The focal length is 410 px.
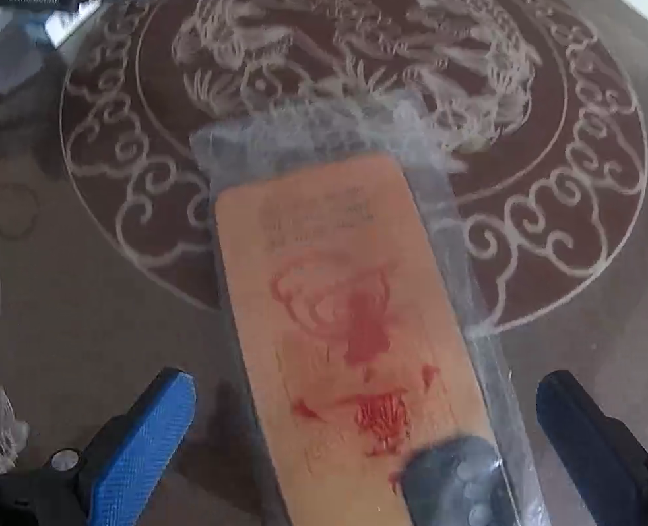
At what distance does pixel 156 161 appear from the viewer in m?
0.208

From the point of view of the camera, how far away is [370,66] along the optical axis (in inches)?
8.94

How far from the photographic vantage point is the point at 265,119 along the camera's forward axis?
0.694ft

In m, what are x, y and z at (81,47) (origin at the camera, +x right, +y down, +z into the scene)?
(-0.200, -0.169, 0.252)

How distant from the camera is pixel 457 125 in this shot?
21.0 cm

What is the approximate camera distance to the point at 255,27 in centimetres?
24.3

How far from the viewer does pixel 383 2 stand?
25.1 cm

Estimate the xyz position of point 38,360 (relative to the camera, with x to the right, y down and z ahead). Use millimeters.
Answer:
(-152, 51, 173)

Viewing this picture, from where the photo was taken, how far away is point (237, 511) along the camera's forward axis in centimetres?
14.9

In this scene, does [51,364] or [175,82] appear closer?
[51,364]

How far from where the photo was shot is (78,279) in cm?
18.7

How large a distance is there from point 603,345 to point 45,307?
0.951ft

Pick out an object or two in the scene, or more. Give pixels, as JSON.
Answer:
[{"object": "clear plastic packet", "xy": [343, 302]}]

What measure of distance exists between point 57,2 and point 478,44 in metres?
0.281

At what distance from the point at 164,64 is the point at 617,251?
0.990 ft

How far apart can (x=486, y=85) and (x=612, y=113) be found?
3.89 inches

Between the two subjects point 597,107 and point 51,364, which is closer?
point 51,364
